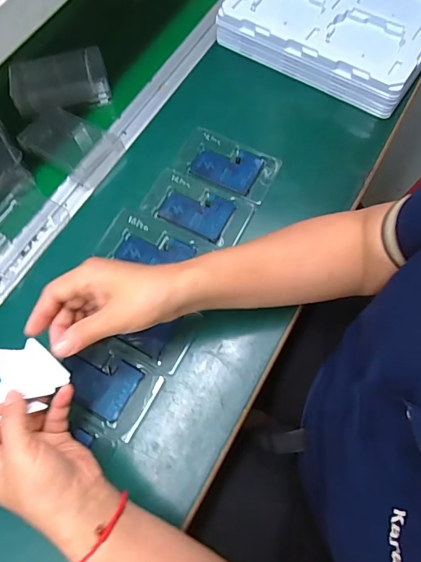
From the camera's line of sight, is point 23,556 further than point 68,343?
Yes

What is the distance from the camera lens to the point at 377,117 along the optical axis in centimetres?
54.9

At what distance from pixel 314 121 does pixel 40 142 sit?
380 millimetres

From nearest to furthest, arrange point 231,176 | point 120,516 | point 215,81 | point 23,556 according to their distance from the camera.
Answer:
point 120,516 → point 23,556 → point 231,176 → point 215,81

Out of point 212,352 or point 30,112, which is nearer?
point 212,352

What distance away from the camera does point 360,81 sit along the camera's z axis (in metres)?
0.523

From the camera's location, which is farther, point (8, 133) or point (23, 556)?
point (8, 133)

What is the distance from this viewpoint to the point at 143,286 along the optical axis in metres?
0.335

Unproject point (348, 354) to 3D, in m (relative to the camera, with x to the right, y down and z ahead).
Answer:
(0.116, 0.061, 0.343)

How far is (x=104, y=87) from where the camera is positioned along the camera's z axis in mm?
549

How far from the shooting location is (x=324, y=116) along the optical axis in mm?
566

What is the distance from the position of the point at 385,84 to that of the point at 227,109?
8.16 inches

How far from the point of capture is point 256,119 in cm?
55.8

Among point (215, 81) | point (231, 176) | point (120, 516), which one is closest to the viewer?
point (120, 516)

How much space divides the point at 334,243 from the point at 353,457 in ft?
0.628

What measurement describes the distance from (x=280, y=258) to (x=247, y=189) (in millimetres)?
159

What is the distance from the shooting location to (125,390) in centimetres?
42.4

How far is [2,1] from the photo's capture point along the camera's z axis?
1.098 feet

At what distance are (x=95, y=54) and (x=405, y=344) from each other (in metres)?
0.547

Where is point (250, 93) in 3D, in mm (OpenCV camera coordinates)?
(59, -275, 582)

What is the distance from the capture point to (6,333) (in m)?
0.460

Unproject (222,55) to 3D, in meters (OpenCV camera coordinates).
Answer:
(0.019, -0.344, 0.604)

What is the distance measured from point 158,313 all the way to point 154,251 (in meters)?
0.155
